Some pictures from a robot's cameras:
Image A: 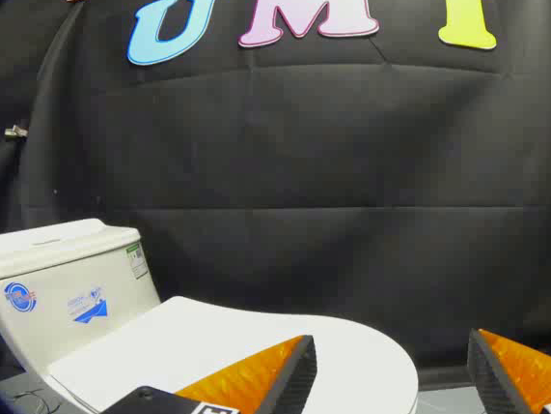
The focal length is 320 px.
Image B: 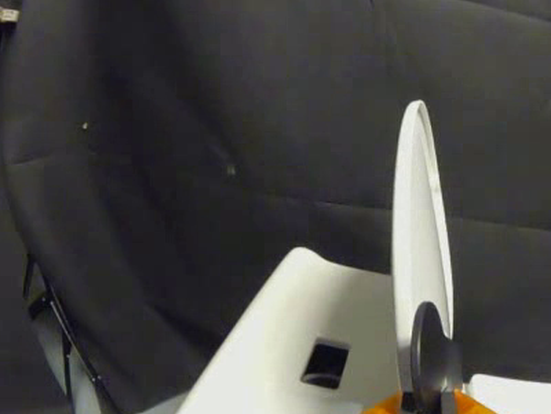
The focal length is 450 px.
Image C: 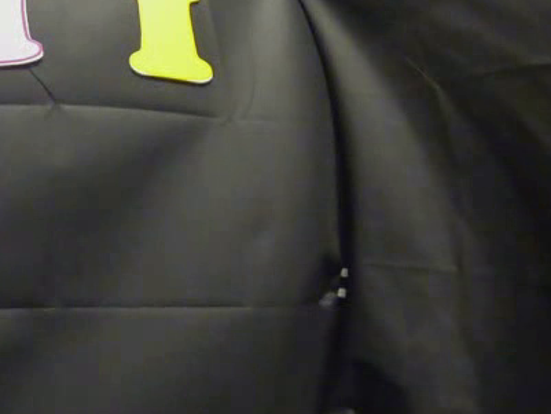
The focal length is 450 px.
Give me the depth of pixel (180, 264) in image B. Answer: Pixel (180, 264) in image B lies at roughly 0.858 metres from the camera.
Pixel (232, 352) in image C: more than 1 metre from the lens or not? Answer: No
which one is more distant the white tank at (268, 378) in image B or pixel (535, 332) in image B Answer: Of the white tank at (268, 378) in image B and pixel (535, 332) in image B, the camera is farther from pixel (535, 332) in image B.
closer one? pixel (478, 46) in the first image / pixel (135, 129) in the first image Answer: Of pixel (478, 46) in the first image and pixel (135, 129) in the first image, nearest the camera position is pixel (478, 46) in the first image.
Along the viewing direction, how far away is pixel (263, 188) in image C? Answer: The camera sees pixel (263, 188) in image C at a depth of 0.855 metres.
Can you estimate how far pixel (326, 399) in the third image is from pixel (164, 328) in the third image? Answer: The direct distance between pixel (164, 328) in the third image and pixel (326, 399) in the third image works out to 0.417 metres.
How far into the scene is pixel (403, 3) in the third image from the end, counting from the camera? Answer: Pixel (403, 3) in the third image from the end is at a depth of 0.622 metres.
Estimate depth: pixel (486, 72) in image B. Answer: In camera coordinates, pixel (486, 72) in image B has a depth of 0.606 metres.
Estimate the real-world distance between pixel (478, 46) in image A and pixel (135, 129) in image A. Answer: Measured point to point, pixel (478, 46) in image A and pixel (135, 129) in image A are 0.952 metres apart.
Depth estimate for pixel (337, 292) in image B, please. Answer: The estimated depth of pixel (337, 292) in image B from the camera is 0.489 metres.
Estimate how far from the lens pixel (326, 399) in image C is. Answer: Relative to the camera, pixel (326, 399) in image C sits at a depth of 0.877 metres.
